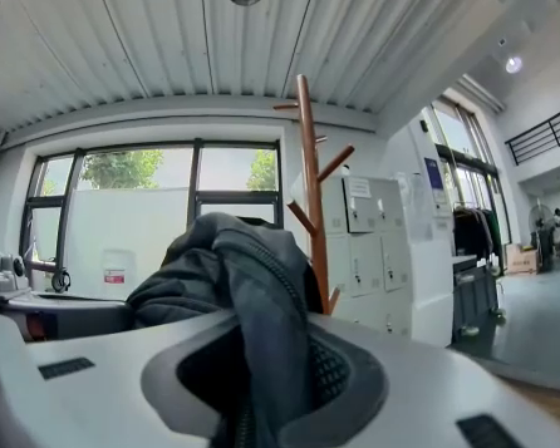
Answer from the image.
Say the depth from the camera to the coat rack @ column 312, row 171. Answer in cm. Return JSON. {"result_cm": 37.5}
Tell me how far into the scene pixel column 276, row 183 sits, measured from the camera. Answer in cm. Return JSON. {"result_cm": 208.7}
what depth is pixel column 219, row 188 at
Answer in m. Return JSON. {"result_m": 1.958}
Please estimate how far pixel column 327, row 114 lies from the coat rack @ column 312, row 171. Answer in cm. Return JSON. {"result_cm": 197.0}
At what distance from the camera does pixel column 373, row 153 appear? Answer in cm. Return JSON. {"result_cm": 209.3}
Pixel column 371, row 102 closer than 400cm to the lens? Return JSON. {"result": true}
